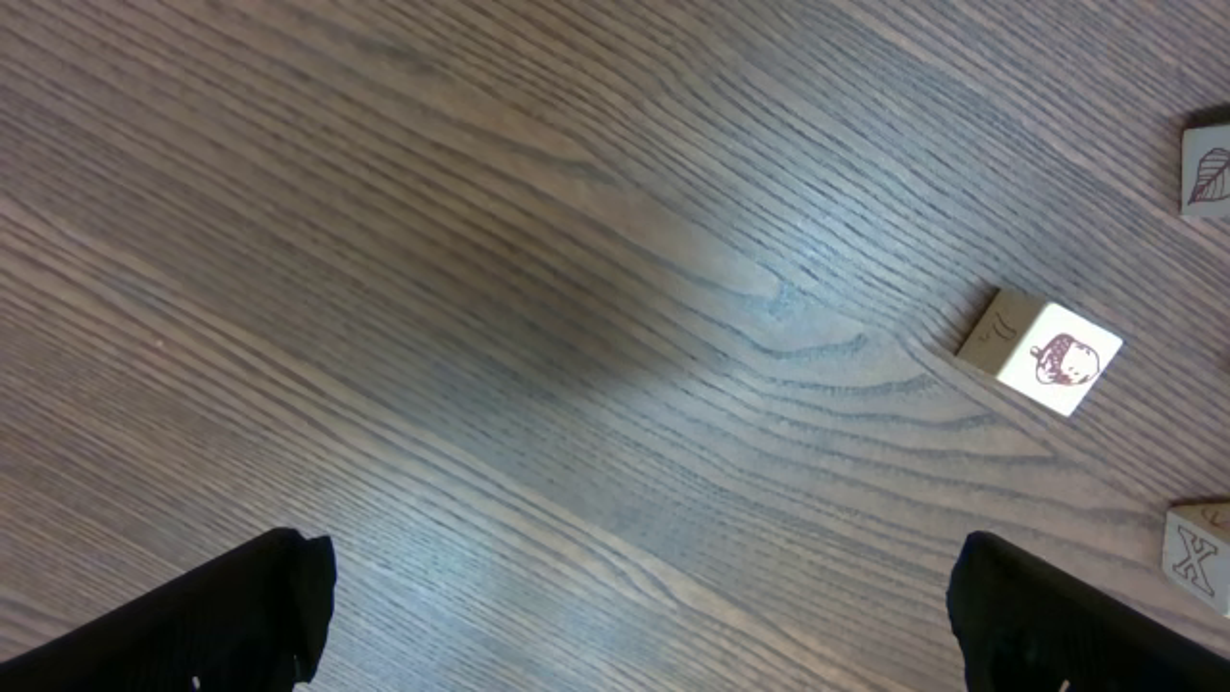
need width of the face drawing at (1069, 364)
Use cm. A rough figure will do. Digits only.
2
